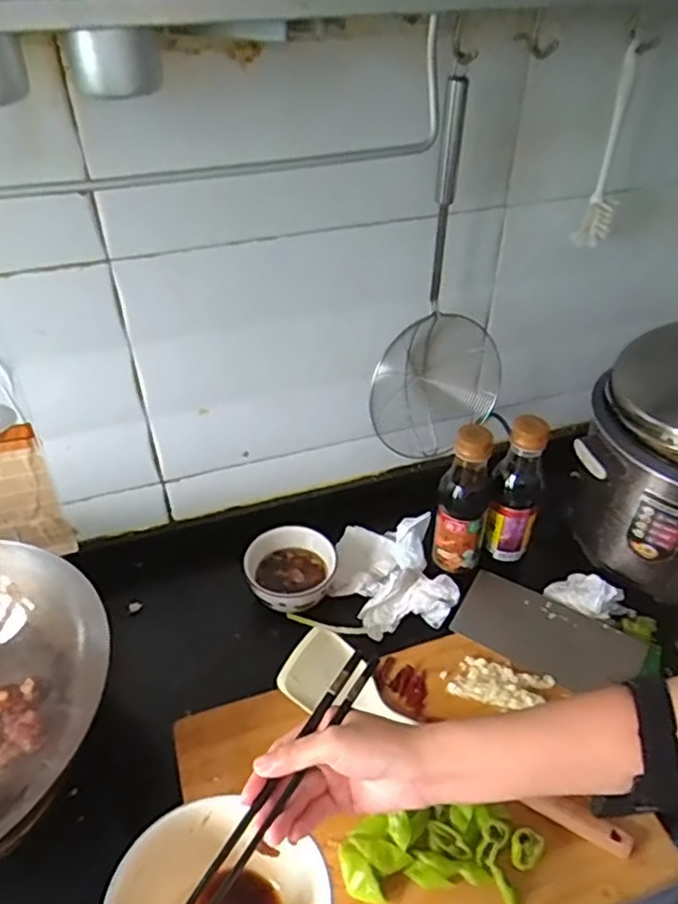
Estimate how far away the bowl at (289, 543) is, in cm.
85.7
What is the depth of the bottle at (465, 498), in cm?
82.0
